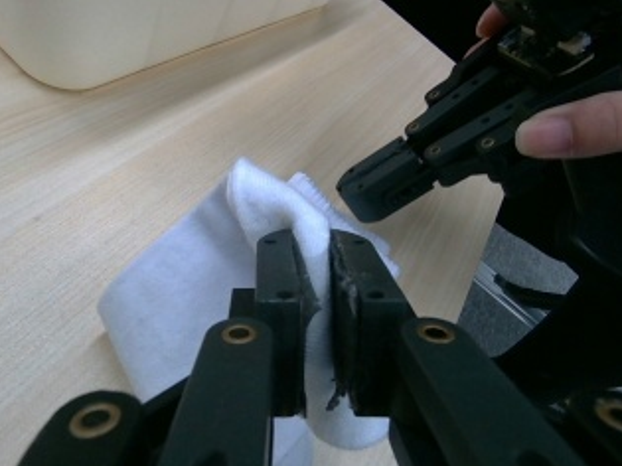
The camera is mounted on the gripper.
how far apart the point at x=91, y=366 and the point at x=2, y=66
Report lengths in centimeters. Round it. Digits only. 16
Between the point at x=528, y=275 and the point at x=557, y=153, how far is it in centimeters? Round it. Digits only. 134
How much distance lies between the point at x=109, y=135 and the point at x=338, y=168, point to point in centimeters? Round it. Digits only. 14
